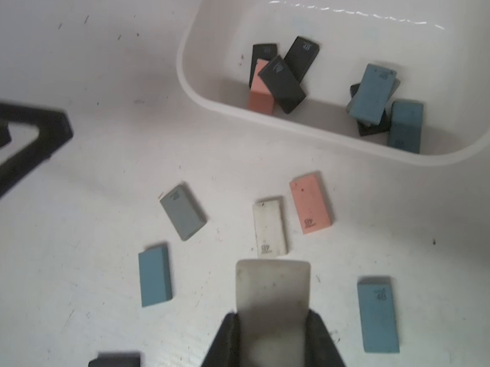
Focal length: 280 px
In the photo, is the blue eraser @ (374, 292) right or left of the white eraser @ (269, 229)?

right

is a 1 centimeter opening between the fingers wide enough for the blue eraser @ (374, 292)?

no

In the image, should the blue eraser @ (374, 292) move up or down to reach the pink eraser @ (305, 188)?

up

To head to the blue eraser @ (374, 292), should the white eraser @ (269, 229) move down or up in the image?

down

